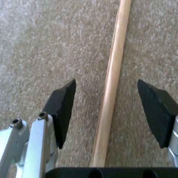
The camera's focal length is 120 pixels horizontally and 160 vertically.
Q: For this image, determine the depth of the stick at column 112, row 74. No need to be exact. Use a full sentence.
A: The camera is separated from the stick at column 112, row 74 by 13 centimeters.
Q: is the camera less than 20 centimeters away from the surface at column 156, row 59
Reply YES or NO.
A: YES
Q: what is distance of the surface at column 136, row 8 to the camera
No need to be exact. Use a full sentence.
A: The surface at column 136, row 8 sits 15 centimeters from the camera.
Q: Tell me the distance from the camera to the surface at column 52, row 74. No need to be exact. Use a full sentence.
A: The surface at column 52, row 74 is at a depth of 16 centimeters.
